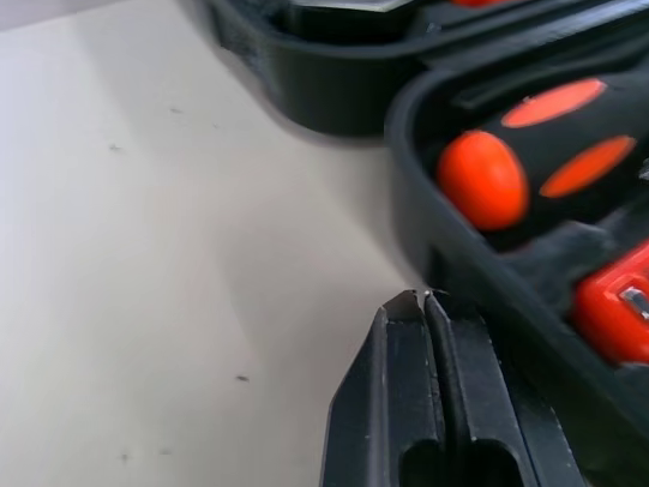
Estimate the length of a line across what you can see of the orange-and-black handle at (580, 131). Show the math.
True size ≈ 2.6 cm
Edge pixels: (556, 88), (606, 178)
Size in pixels = √((606 - 556)² + (178 - 88)²) = 103 px
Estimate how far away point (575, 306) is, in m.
0.09
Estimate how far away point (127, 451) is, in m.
0.09
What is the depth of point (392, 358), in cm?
6.9
